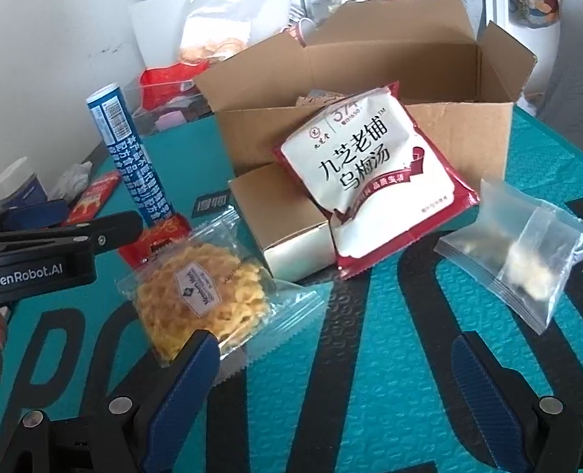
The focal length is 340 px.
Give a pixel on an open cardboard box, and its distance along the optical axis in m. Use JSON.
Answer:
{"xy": [455, 126], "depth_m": 0.204}

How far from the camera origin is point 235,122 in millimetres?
270

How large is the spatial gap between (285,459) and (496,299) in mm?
150

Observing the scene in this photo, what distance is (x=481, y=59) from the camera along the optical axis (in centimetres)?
32.4

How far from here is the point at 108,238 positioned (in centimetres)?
16.4

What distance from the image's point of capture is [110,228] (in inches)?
6.39

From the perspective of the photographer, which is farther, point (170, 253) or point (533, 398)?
point (170, 253)

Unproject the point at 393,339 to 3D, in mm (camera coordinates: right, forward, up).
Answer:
(55, 178, -57)

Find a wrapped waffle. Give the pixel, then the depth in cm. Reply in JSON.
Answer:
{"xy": [204, 293], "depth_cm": 20.1}

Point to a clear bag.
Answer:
(522, 249)

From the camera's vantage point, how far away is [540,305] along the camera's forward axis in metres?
0.155

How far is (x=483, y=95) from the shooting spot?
12.96 inches

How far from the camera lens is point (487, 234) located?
18.4 centimetres

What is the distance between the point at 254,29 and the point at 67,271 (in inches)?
26.38

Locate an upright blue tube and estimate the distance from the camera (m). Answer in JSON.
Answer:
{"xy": [131, 154], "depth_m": 0.239}

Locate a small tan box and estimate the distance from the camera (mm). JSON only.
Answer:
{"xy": [282, 215], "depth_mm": 224}

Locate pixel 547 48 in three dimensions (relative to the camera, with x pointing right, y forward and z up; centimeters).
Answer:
(154.3, 145.9, 120.2)

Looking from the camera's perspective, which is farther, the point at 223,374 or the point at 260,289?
the point at 260,289

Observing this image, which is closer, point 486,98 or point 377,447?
point 377,447

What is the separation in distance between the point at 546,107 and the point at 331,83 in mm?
425

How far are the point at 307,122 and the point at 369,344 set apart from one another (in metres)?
0.150

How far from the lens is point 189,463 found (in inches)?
5.77
